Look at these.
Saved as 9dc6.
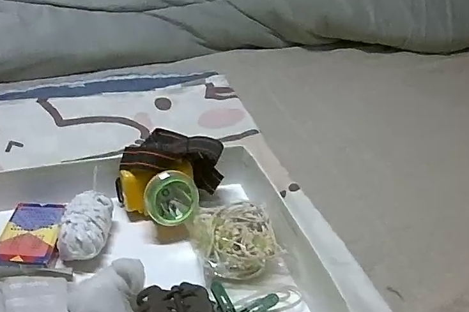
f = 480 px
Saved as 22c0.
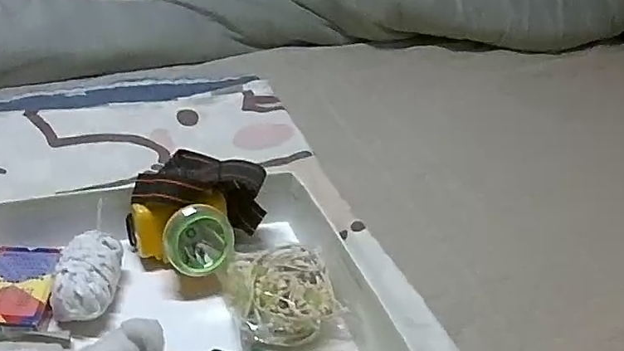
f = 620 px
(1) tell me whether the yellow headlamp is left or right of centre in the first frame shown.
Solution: left
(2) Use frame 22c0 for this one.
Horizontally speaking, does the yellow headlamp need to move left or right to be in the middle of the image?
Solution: right
